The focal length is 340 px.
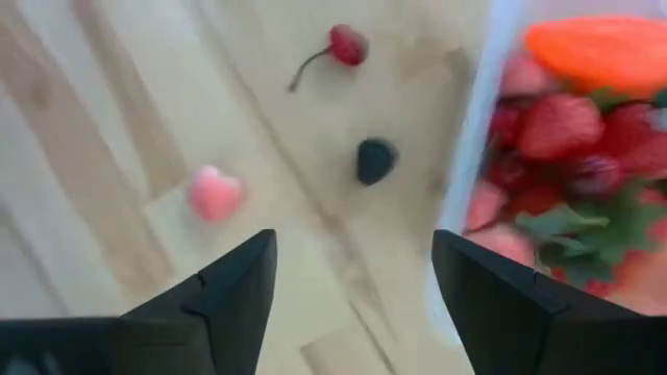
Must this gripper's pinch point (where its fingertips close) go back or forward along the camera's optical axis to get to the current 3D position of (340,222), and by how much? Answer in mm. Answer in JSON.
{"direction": "forward", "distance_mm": 94}

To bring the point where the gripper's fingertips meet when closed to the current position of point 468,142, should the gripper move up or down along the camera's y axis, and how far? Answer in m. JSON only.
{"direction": "up", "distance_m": 0.044}

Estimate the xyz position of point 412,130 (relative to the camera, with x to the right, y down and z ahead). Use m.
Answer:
(0.046, -0.033, 0.195)

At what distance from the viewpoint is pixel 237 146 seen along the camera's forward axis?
206mm

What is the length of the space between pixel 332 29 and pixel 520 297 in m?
0.158

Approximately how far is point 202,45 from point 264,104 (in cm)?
5.2

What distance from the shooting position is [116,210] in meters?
0.218

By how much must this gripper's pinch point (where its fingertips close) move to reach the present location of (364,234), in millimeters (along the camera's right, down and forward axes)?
(9, 9, 93)

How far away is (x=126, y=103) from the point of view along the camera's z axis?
0.694 ft

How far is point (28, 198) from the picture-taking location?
224 mm

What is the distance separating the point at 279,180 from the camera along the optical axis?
20.5cm

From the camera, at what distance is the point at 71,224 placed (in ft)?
0.727

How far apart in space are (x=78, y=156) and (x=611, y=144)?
0.290 meters

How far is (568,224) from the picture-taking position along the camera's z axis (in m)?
0.153

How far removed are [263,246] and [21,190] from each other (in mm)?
230

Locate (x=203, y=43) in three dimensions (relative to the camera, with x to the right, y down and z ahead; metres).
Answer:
(-0.077, -0.087, 0.204)

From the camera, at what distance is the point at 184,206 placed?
21.2cm

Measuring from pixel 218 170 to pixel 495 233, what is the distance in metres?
0.158

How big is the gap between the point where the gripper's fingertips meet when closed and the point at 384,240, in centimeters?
9.5

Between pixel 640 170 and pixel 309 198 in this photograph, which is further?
pixel 309 198

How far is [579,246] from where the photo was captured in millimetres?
155

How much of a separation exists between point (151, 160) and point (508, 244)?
0.208 meters

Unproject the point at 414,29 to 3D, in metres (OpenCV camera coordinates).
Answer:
(0.047, -0.089, 0.191)
